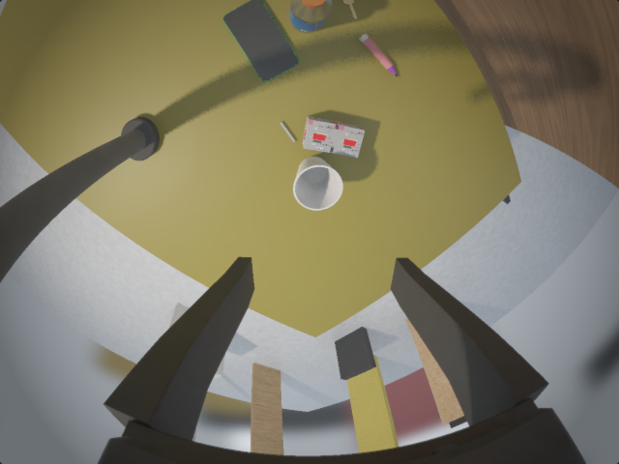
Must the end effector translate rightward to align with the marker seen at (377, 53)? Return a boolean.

true

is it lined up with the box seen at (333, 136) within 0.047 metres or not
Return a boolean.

false

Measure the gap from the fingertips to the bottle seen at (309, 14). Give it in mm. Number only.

323

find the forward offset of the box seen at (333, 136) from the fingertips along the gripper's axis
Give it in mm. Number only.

303

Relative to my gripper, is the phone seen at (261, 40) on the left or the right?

left

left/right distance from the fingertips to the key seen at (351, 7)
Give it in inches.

right: 2.6

